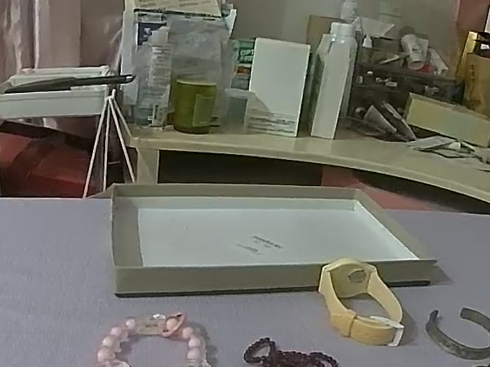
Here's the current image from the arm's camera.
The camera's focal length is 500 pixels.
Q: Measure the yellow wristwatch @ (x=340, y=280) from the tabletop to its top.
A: 34 millimeters
